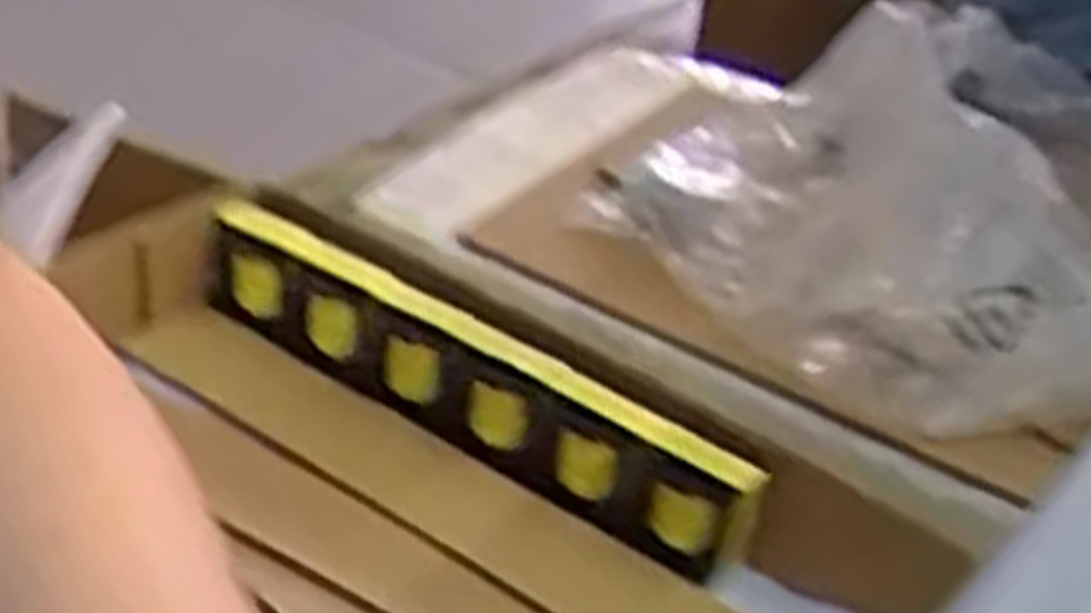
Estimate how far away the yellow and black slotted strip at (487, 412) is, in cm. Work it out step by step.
Edges: (210, 243), (746, 533)
Real span ≈ 24.1 cm
Span in pixels = √((746 - 210)² + (533 - 243)²) = 609 px
Focal length ≈ 1670 px
Distance = focal length × real span / span in pixels = 1670 × 24.1 / 609 = 66.1 cm
